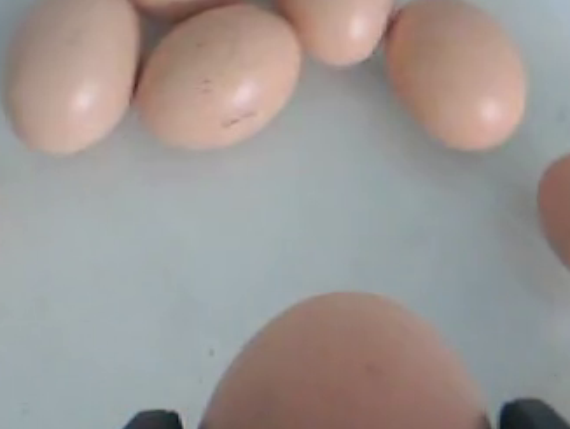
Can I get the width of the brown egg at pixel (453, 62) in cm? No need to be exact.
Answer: The brown egg at pixel (453, 62): about 6 cm.
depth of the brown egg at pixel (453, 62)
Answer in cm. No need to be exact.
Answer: It's 28 cm away.
